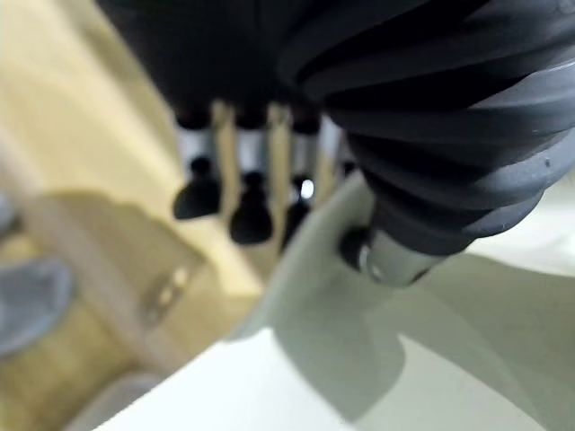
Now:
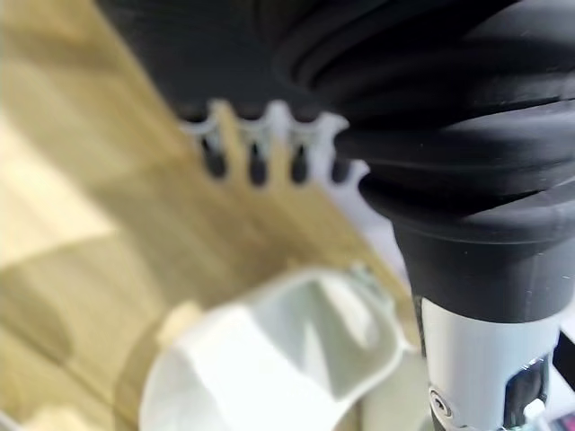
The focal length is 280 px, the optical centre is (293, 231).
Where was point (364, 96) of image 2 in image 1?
on the gripper
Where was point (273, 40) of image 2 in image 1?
on the gripper
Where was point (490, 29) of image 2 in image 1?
on the gripper
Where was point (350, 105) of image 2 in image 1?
on the gripper
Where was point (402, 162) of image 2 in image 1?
on the gripper
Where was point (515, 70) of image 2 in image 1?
on the gripper
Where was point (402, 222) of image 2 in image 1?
on the gripper
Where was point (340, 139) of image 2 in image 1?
on the gripper
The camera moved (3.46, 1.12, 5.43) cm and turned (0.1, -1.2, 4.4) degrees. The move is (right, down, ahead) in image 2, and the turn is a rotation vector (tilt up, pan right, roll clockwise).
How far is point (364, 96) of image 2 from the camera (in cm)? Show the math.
Match in image 1: it moves with the camera, so can't triangulate
Estimated depth ≈ 6.6 cm
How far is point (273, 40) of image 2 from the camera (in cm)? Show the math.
Match in image 1: it moves with the camera, so can't triangulate
Estimated depth ≈ 6.6 cm
